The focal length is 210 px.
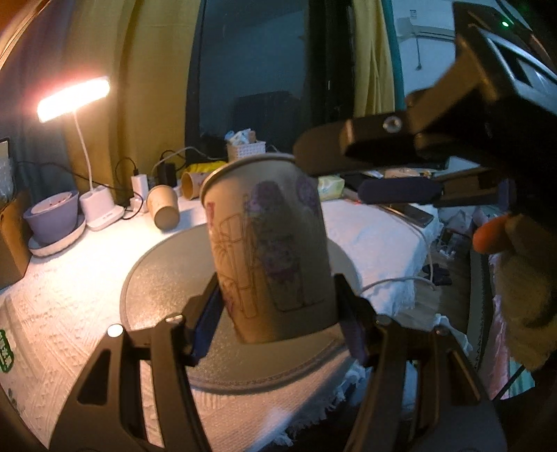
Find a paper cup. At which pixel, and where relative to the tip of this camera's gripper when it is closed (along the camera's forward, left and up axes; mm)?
(268, 250), offset (-46, 3, 24)

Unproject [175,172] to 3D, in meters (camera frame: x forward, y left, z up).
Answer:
(0.521, 0.278, 0.144)

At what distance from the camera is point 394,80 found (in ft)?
2.932

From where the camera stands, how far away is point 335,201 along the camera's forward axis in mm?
491

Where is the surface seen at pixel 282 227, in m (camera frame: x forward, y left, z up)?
(0.087, -0.002, -0.001)

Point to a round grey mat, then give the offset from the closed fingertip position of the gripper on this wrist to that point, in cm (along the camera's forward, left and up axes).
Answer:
[167, 278], offset (11.7, 14.5, -3.5)

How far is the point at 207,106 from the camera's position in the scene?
0.617 metres

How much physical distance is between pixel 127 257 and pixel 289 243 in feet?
1.055

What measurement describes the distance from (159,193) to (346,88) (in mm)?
1133

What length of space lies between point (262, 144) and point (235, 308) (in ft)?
1.973

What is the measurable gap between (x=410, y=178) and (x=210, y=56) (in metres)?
0.772

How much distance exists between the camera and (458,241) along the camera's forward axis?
4.804ft

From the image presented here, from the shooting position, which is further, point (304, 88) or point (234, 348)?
point (304, 88)

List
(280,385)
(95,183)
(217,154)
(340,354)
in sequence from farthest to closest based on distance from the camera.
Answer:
(217,154) > (95,183) > (340,354) > (280,385)

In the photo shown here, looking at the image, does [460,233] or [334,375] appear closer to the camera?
[334,375]

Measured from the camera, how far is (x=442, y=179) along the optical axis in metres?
0.111

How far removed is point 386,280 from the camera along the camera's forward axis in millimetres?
247

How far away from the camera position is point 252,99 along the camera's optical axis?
2.581 ft

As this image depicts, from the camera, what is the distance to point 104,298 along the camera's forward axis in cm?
19.7
